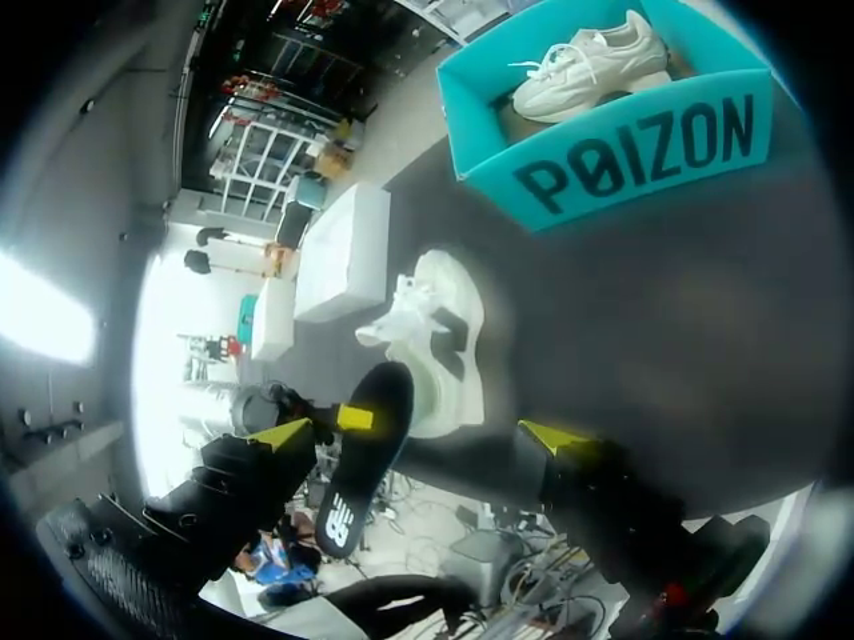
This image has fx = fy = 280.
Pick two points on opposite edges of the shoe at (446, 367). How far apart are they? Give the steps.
True size ~ 24.8 cm
Edges: (397, 278), (477, 423)
Size in pixels = sqrt((477 - 397)**2 + (423 - 278)**2) = 166 px
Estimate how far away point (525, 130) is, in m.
0.36
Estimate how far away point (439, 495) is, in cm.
138.9
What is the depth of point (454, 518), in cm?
127.6
